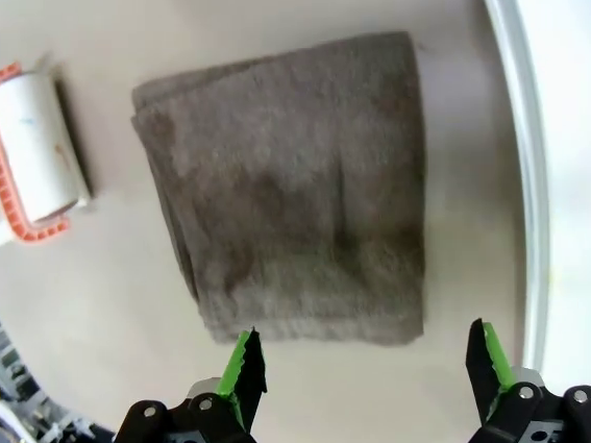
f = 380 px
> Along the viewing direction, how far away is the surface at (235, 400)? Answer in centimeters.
Its depth is about 9.3 centimeters.
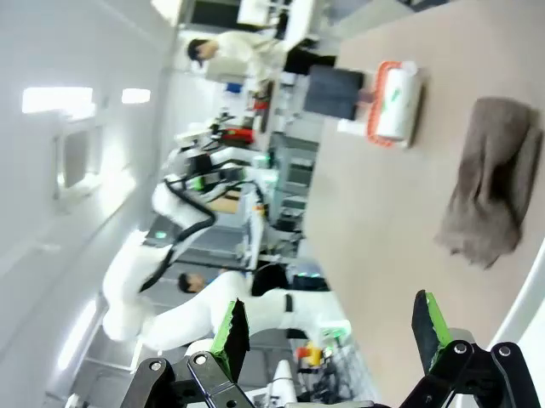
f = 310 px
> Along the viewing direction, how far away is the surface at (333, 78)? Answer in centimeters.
Its depth is about 43.8 centimeters.
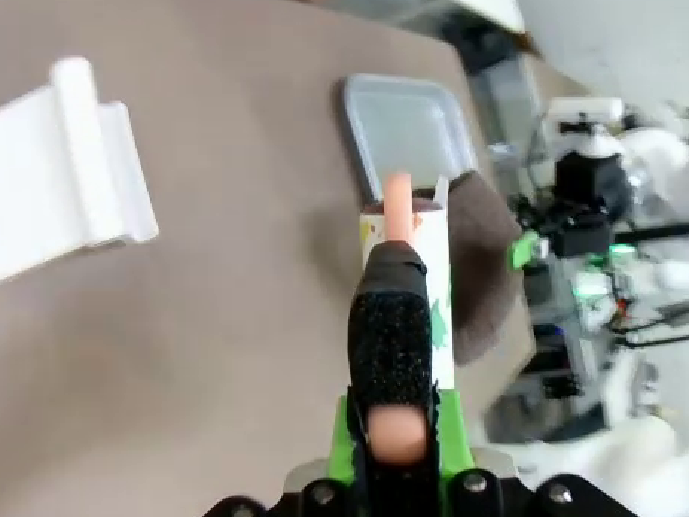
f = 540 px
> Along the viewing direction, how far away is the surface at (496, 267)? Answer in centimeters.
Its depth is about 45.9 centimeters.
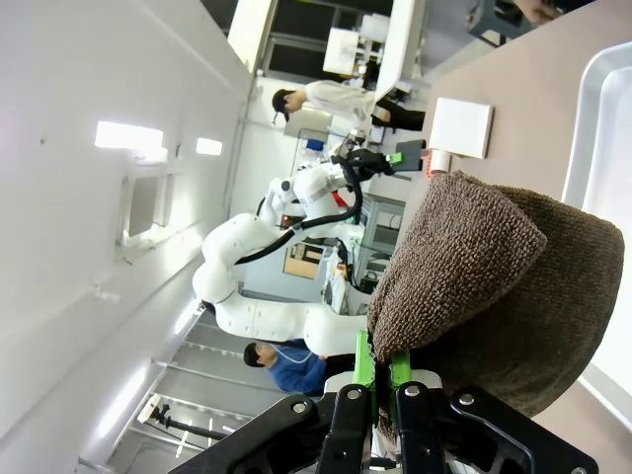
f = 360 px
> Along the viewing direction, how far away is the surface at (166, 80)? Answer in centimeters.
Its depth is about 278.0 centimeters.
